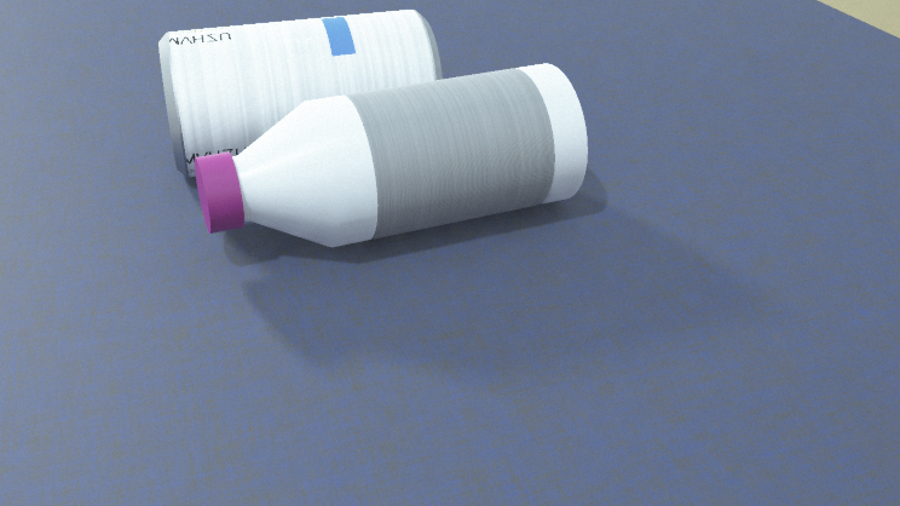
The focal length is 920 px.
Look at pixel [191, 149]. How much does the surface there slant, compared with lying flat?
78 degrees
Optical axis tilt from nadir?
56 degrees
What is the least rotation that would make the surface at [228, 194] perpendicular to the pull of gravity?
65 degrees
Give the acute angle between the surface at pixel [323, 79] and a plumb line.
31 degrees
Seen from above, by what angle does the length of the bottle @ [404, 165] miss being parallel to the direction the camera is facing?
67 degrees
